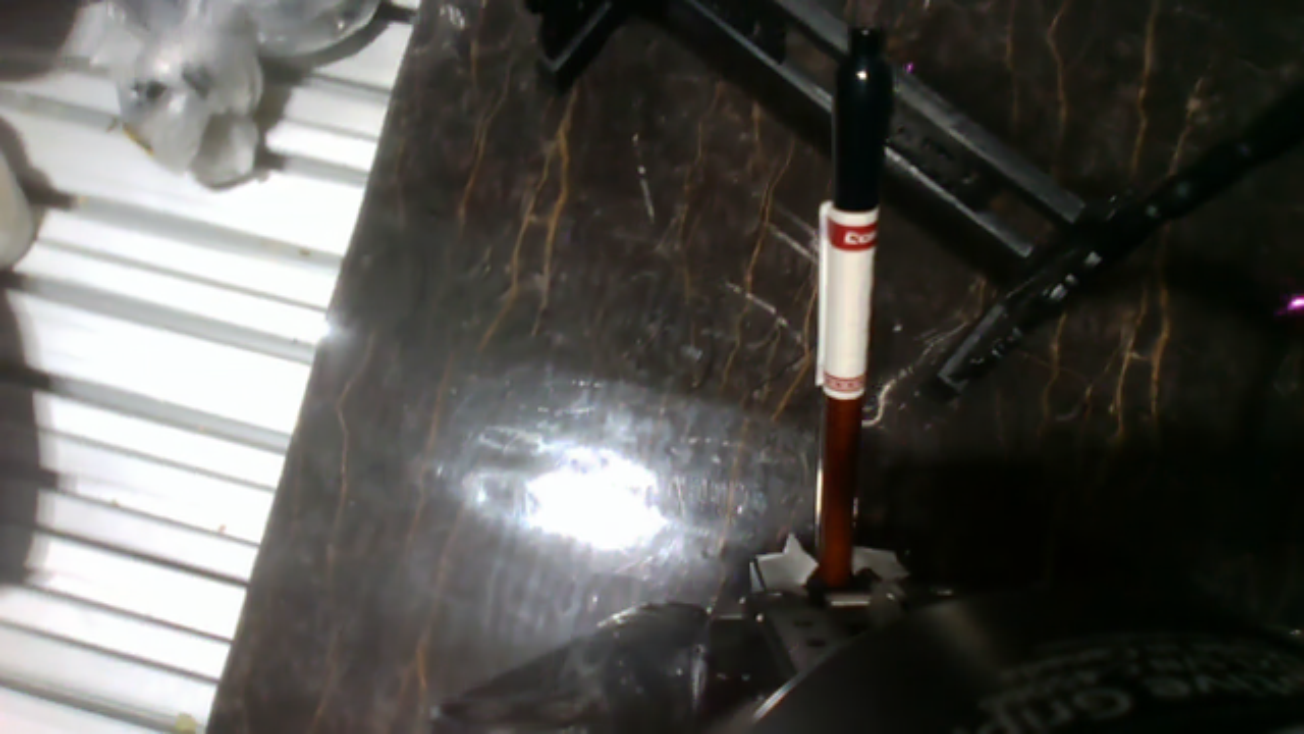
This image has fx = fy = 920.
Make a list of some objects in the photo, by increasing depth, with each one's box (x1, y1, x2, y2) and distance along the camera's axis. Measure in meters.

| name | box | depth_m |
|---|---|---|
| black metal frame | [526, 0, 1304, 396] | 0.355 |
| clear plastic bag | [118, 0, 263, 186] | 0.415 |
| clear plastic bag | [0, 155, 35, 269] | 0.456 |

